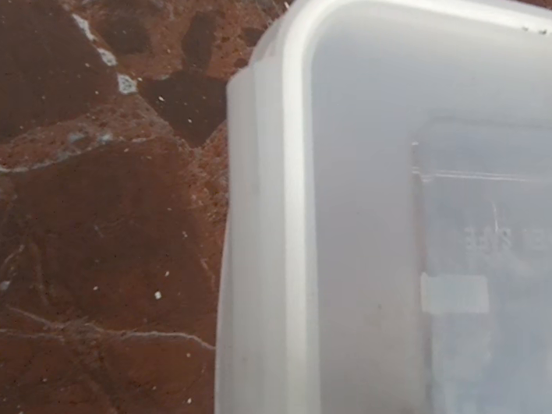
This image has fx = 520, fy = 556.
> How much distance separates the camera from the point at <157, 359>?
16.2 cm.
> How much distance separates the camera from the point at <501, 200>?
10.8 cm.
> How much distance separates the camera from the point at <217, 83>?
18.1 cm.
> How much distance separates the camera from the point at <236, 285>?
10.4 cm.
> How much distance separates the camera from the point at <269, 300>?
9.6 cm.
